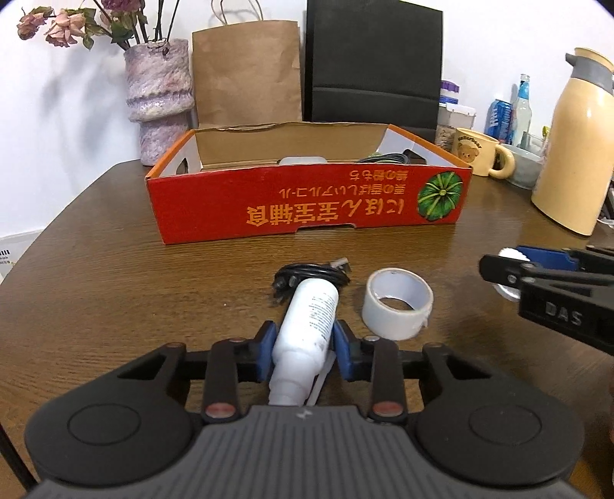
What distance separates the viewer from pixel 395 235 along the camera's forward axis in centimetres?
27.8

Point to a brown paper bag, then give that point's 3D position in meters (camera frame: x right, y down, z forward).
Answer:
(245, 73), at (-0.109, -0.336, 0.440)

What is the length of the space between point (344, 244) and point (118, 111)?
0.593m

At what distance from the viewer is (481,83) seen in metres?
0.536

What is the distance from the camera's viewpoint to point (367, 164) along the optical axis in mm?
241

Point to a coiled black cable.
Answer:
(311, 274)

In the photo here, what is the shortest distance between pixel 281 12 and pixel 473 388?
2.106 feet

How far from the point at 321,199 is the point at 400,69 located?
1.212 feet

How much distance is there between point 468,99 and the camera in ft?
1.852

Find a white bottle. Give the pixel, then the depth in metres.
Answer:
(312,307), 0.152 metres

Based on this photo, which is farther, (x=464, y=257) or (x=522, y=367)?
(x=464, y=257)

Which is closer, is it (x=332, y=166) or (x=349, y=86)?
(x=332, y=166)

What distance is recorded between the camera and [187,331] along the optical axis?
0.177m

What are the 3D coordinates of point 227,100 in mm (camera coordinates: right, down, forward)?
(-146, -292, 467)

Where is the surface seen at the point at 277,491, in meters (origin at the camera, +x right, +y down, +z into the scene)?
(-0.005, 0.040, 0.036)

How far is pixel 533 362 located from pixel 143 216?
0.416 meters

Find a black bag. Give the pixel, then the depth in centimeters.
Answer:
(372, 65), 41.7 centimeters

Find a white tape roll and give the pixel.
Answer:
(396,303)

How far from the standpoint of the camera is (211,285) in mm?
215

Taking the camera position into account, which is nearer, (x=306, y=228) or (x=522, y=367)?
(x=522, y=367)

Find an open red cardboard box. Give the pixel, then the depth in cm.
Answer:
(307, 207), 25.9 cm

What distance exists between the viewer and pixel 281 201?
0.250 meters

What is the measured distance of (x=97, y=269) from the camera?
0.741ft
